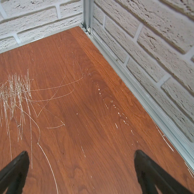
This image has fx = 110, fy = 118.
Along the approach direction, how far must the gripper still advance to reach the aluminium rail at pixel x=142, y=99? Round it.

20cm along the approach axis.

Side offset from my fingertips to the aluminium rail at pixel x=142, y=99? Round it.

Just about 16cm right.

